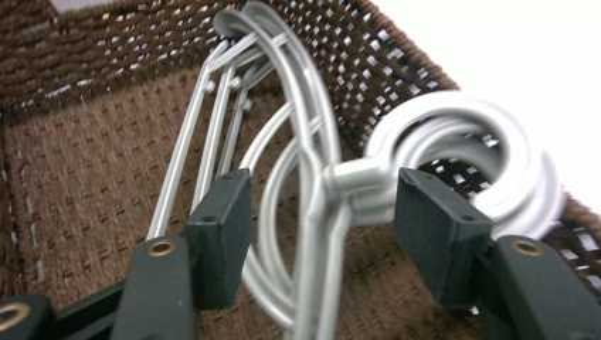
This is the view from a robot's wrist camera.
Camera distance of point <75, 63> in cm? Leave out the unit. 25.0
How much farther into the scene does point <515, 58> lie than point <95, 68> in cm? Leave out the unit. 8.2
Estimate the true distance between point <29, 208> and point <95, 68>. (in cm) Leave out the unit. 12.5
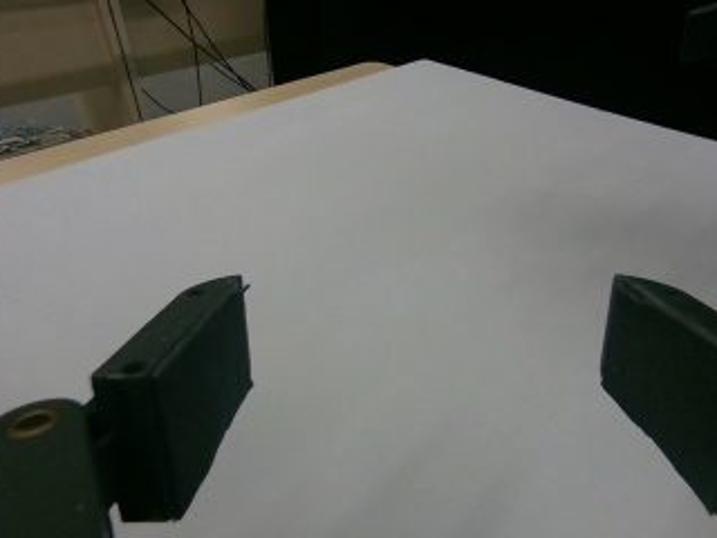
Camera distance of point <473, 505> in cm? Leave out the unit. 18.7
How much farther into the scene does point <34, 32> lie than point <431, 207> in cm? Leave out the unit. 98.2
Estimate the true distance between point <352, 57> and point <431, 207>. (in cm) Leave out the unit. 113.4
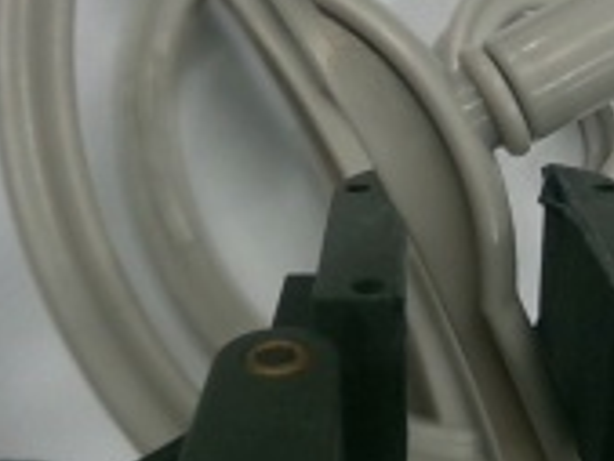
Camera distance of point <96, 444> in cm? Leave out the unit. 15.9
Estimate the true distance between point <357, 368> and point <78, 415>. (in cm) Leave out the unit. 9.7
